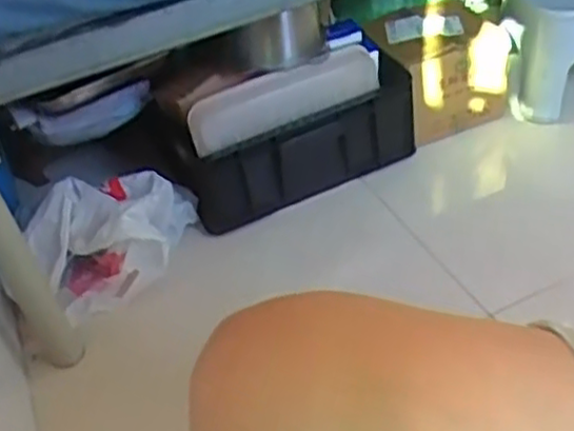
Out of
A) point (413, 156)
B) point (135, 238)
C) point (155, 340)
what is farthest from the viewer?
point (413, 156)

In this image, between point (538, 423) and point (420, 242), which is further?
point (420, 242)

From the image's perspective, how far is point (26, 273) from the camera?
3.170 feet

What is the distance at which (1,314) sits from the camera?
1.031m

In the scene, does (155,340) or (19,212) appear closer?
(155,340)

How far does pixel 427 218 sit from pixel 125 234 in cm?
49.7

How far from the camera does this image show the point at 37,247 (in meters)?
1.098

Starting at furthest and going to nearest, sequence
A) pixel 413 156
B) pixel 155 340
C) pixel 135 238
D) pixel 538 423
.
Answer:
1. pixel 413 156
2. pixel 155 340
3. pixel 135 238
4. pixel 538 423

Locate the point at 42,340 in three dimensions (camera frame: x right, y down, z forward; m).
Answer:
(-0.338, 0.173, 1.033)

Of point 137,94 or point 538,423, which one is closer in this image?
point 538,423

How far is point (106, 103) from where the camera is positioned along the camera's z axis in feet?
3.920

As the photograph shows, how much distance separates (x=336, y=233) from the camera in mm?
1190

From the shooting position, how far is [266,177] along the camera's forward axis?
1.184 meters

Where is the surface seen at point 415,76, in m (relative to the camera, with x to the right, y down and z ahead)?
(0.209, -0.226, 1.205)

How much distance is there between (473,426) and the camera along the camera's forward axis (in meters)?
0.332

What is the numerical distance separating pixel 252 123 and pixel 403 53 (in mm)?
293

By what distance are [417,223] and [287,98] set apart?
30.1 cm

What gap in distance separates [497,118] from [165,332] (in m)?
0.681

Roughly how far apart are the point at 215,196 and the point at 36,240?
0.921 feet

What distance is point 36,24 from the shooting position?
78.7cm

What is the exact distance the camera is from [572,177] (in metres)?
1.304

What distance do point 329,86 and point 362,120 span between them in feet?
0.324

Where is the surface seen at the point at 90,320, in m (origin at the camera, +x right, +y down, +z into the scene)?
(-0.286, 0.153, 1.082)
